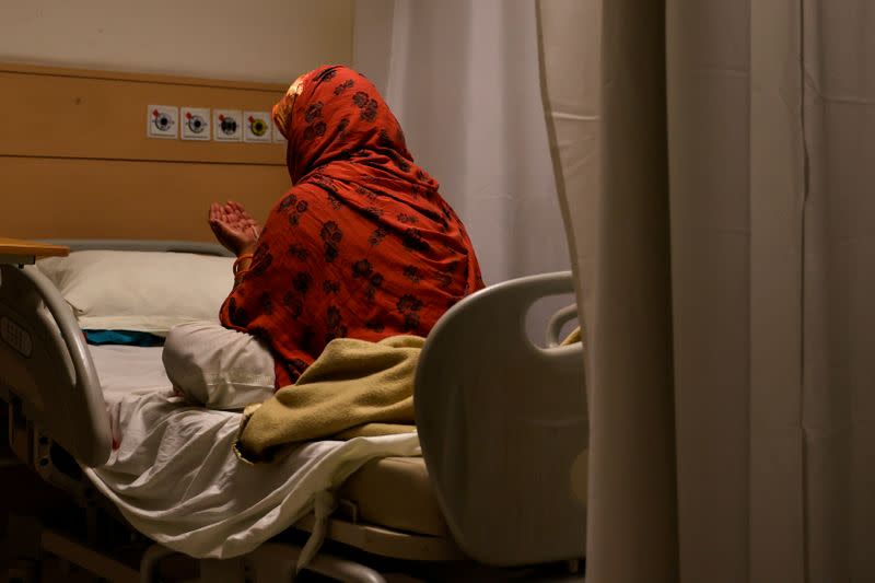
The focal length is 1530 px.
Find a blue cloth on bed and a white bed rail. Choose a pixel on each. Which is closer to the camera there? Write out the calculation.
Blue cloth on bed: pixel (123, 338), depth ≈ 453.1 cm
White bed rail: pixel (506, 427), depth ≈ 286.6 cm
Comparison: 286.6 < 453.1
Closer to the camera: white bed rail
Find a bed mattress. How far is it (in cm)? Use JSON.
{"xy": [207, 470], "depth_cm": 321.9}
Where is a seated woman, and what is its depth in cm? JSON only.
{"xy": [328, 249], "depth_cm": 338.9}
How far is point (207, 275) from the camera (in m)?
4.924
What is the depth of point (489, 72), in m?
4.916
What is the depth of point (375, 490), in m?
2.942
